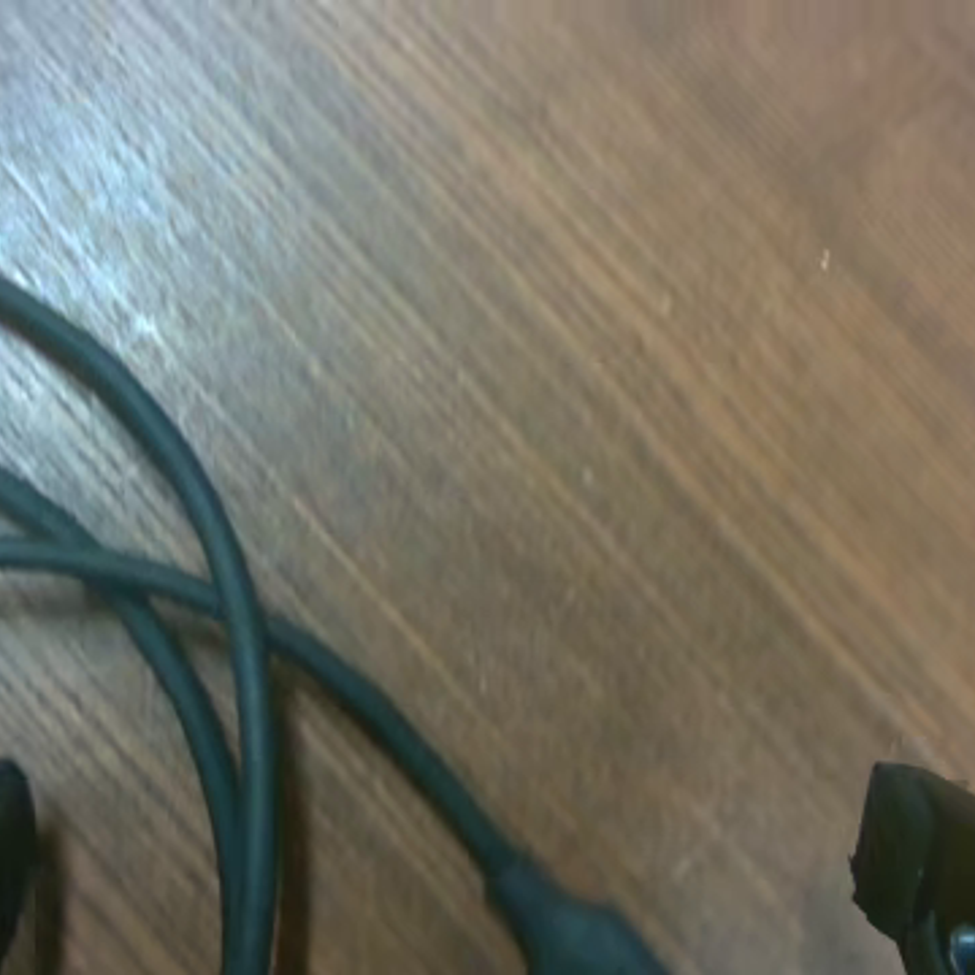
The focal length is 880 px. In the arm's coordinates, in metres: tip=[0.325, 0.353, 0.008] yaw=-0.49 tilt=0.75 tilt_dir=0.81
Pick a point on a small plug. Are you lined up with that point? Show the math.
Small plug: pixel (580, 938)
Spot straight below the gripper: (426, 799)
Gap right in the picture ≈ 0.019 m
Gap up in the picture ≈ -0.017 m
Picture right, in the arm's axes = (cos(yaw), sin(yaw)) = (cos(-0.49), sin(-0.49)) = (0.882, -0.471)
Picture up, in the arm's axes = (-sin(yaw), cos(yaw)) = (0.471, 0.882)
Move = gap right × picture right + gap up × picture up = 0.019 × (0.882, -0.471) + (-0.017) × (0.471, 0.882) = (0.009, -0.024) m
New position = tip + move = (0.325, 0.353) + (0.009, -0.024) = (0.334, 0.329) m
Length of the move = √(0.009² + (-0.024)²) = 0.026 m
Lined up (within 0.02 m)? 0.026 ≥ 0.02, so no
